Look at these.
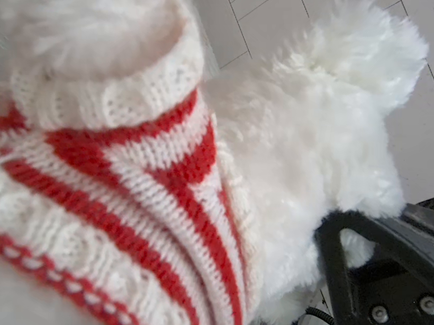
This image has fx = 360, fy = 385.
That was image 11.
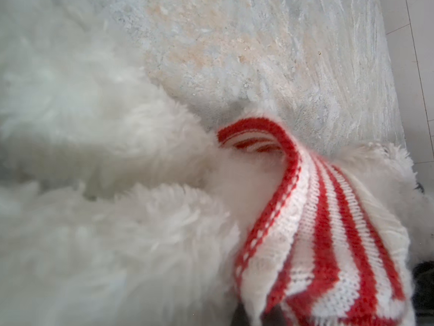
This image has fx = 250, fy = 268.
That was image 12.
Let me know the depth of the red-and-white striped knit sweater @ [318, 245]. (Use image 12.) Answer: About 85 mm from the camera.
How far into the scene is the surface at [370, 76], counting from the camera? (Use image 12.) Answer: About 447 mm.
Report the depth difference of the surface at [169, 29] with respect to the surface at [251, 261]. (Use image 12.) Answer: It's 110 mm farther away.
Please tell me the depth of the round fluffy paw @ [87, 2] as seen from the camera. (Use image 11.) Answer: I'd estimate 62 mm.
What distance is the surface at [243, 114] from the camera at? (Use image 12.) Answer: Approximately 225 mm.
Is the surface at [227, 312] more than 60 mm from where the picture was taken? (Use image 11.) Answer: yes
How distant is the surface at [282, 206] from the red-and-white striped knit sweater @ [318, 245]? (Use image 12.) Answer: ~18 mm
